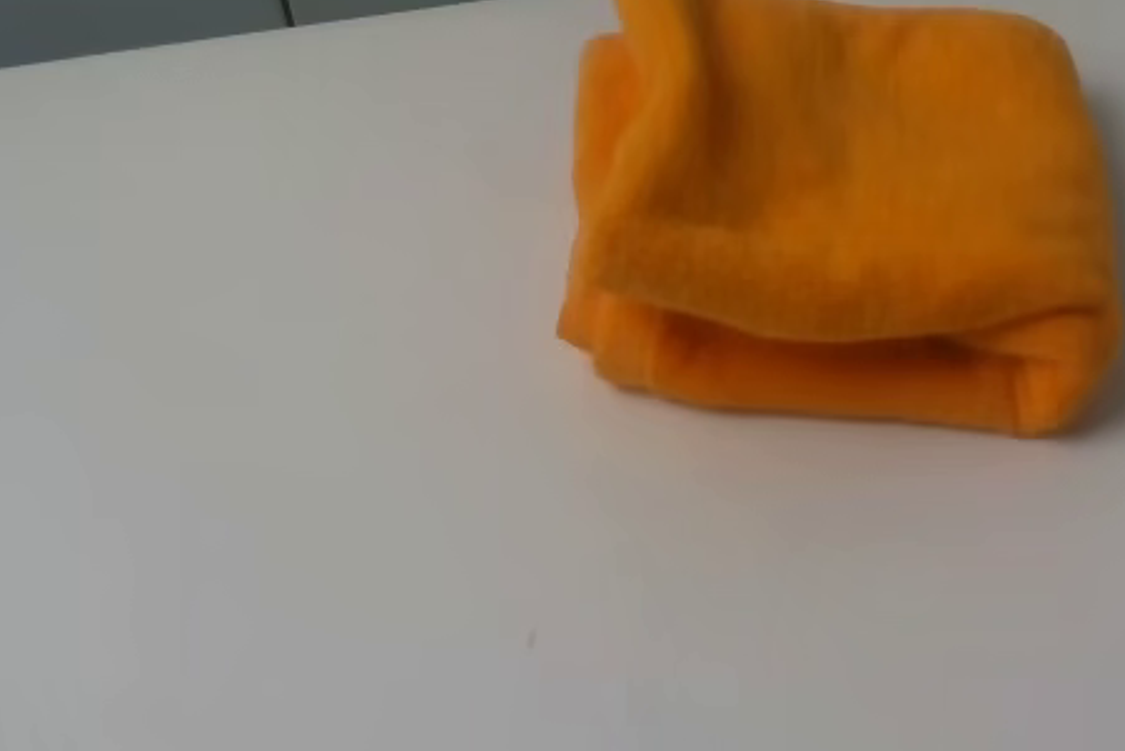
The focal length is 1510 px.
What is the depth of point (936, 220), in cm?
48.4
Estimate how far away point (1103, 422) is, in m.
0.508
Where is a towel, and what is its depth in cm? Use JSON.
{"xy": [846, 203], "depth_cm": 48.7}
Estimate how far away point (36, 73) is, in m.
0.679
